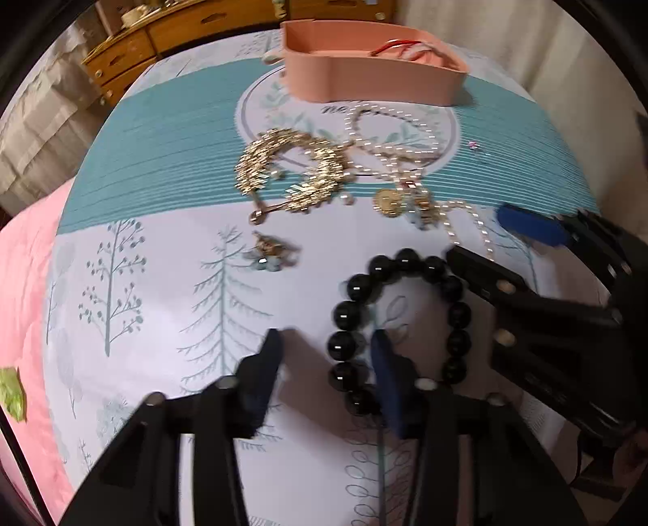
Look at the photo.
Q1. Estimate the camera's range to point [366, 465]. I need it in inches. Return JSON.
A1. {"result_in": 4.2}

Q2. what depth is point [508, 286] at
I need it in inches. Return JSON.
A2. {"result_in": 3.6}

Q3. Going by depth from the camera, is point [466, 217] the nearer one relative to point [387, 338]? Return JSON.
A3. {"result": false}

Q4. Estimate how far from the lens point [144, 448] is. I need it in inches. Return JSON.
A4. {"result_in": 1.7}

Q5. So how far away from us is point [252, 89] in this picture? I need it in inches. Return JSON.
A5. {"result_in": 7.5}

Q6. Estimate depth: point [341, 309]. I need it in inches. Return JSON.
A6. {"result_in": 4.8}

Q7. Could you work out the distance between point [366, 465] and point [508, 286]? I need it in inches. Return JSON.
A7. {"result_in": 4.7}

